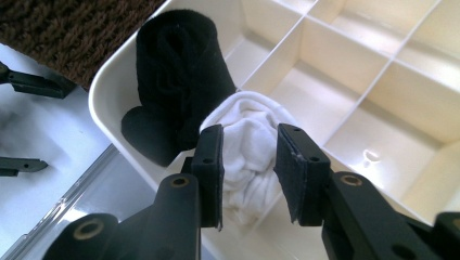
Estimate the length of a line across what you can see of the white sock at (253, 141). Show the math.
True size ≈ 6.2 cm
Endpoints: (240, 92), (270, 206)
Size in the image = √((270 − 240)² + (206 − 92)²) = 118 px
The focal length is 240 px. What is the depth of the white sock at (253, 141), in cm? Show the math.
Distance from the camera = focal length × true size / size in the image = 240 × 6.2 / 118 = 12.6 cm
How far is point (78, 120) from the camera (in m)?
0.222
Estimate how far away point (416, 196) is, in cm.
13.8
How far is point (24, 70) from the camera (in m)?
0.259
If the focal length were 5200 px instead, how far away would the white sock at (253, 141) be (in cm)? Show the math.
Distance from the camera = focal length × true size / size in the image = 5200 × 6.2 / 118 = 273.2 cm
